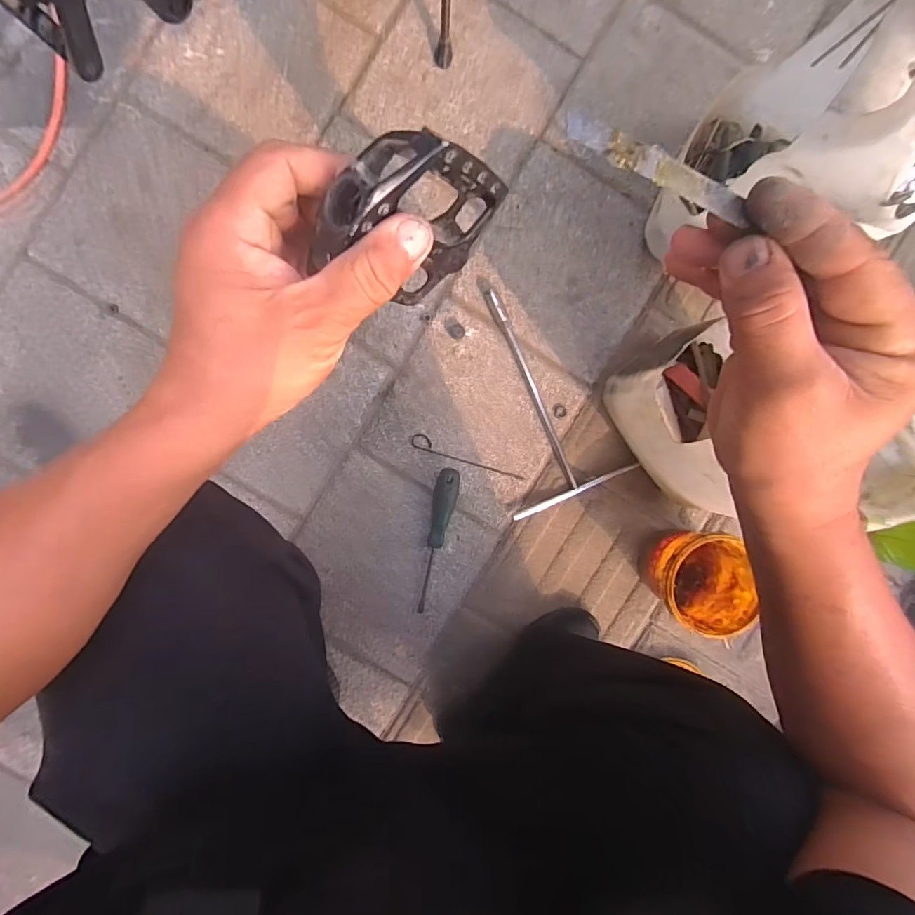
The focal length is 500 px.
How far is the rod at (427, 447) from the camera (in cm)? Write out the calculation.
Edge pixels: (409, 437), (519, 481)
True size parallel to the image plane ≈ 17.1 cm
Size in pixels = √((519 − 409)² + (481 − 437)²) = 118 px
Depth = focal length × true size / size in pixels = 500 × 17.1 / 118 = 72.5 cm
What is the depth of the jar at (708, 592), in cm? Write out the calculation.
Edge pixels: (646, 582), (755, 582)
True size parallel to the image plane ≈ 14.7 cm
Size in pixels = 755 − 646 = 109 px
Depth = focal length × true size / size in pixels = 500 × 14.7 / 109 = 67.4 cm
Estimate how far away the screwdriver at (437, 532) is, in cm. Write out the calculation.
Edge pixels: (453, 468), (416, 612)
True size parallel to the image plane ≈ 21.0 cm
Size in pixels = √((453 − 416)² + (612 − 468)²) = 149 px
Depth = focal length × true size / size in pixels = 500 × 21.0 / 149 = 70.5 cm
